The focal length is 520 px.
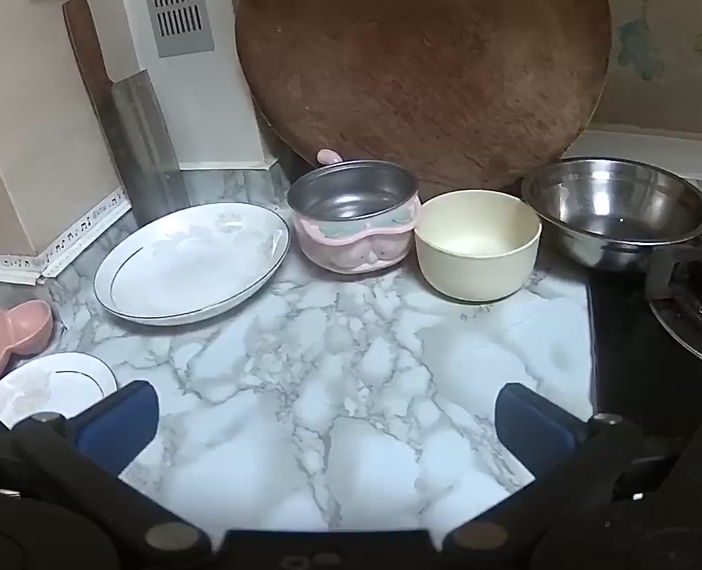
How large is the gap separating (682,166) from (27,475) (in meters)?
0.727

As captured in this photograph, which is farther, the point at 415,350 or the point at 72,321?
the point at 72,321

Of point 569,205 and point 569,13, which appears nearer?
point 569,13

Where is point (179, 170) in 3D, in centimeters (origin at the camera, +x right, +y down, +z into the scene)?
(-21.9, -14.5, 63.0)

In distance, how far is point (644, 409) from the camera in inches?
12.60

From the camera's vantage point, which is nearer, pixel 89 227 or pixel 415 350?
pixel 415 350

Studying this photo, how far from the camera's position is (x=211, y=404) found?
388 mm

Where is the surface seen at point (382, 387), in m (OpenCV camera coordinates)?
(0.024, 0.077, 0.386)

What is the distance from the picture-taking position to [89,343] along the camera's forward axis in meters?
0.463

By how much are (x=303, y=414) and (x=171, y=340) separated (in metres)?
0.159

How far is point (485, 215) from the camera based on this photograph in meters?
0.492

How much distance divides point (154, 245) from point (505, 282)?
1.247 feet

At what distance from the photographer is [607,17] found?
410 millimetres

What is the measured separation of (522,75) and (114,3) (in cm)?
46.5

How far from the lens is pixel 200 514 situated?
12.12 inches

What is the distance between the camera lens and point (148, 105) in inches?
22.20

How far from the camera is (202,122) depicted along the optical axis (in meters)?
0.597
